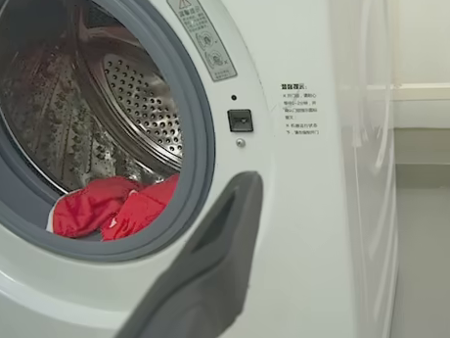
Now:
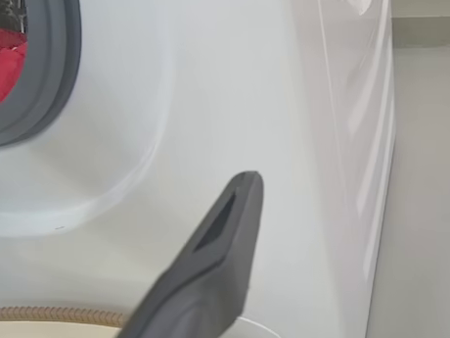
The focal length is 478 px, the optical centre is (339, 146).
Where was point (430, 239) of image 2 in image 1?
out of view
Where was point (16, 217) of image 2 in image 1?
[122, 315]
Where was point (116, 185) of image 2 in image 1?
hidden
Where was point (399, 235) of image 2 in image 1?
out of view
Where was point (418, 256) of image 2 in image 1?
out of view
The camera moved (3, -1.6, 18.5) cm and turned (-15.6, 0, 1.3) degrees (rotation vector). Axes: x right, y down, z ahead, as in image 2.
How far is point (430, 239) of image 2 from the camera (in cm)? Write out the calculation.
Match in image 1: out of view, so can't triangulate
Estimated depth ≈ 67.3 cm
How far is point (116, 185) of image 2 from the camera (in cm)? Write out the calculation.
Match in image 1: hidden, so can't triangulate
Estimated depth ≈ 37.0 cm
